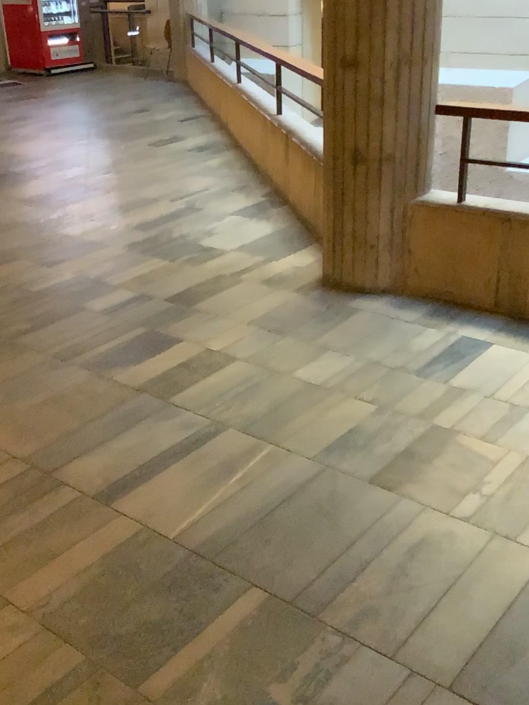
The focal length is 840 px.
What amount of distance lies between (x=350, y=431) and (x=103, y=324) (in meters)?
1.48

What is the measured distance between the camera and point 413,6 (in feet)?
12.5

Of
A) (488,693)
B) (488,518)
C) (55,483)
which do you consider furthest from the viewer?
(55,483)

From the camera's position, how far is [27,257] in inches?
191

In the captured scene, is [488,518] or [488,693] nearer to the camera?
[488,693]

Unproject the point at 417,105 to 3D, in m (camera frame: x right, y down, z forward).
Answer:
(0.73, -1.17, 3.99)

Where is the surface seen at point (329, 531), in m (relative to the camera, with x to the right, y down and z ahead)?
(0.20, 0.53, 2.55)

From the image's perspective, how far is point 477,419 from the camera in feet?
10.2

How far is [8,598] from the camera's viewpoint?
7.59ft

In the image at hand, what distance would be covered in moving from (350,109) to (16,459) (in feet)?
7.02

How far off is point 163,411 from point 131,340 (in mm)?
691

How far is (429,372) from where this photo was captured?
3.46 metres

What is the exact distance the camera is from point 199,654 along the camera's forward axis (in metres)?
2.12

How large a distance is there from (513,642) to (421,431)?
1.01 metres

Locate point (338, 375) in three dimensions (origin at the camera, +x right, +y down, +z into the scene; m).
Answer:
(0.30, 0.10, 3.46)

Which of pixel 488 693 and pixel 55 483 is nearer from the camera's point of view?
pixel 488 693

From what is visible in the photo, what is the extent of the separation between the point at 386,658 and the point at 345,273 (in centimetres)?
239

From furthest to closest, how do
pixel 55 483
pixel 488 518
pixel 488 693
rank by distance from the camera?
pixel 55 483, pixel 488 518, pixel 488 693

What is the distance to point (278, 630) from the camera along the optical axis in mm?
2190

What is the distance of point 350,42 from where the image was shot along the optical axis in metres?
3.73

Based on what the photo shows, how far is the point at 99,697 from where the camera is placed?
200 cm

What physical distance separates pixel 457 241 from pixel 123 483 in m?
2.09
